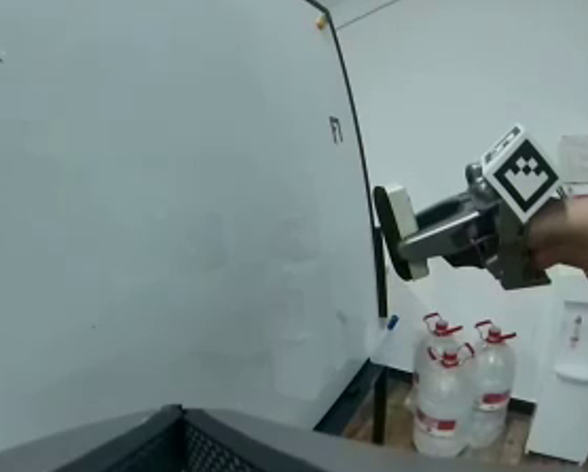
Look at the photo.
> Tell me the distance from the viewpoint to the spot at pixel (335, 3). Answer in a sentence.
The spot at pixel (335, 3) lies at roughly 72.3 in from the camera.
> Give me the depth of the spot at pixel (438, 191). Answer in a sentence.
The z-distance from the camera to the spot at pixel (438, 191) is 68.1 in.
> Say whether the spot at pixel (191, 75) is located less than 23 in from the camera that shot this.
Yep.
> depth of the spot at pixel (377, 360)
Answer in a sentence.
The distance between the lens and the spot at pixel (377, 360) is 33.1 in.
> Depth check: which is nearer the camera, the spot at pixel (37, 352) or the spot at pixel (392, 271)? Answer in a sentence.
In the depth comparison of the spot at pixel (37, 352) and the spot at pixel (392, 271), the closer one is the spot at pixel (37, 352).
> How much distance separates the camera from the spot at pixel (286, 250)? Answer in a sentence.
The spot at pixel (286, 250) lies at roughly 20.1 in from the camera.
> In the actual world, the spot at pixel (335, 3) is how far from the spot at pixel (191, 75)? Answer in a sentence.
The actual distance between the spot at pixel (335, 3) and the spot at pixel (191, 75) is close to 77.6 in.
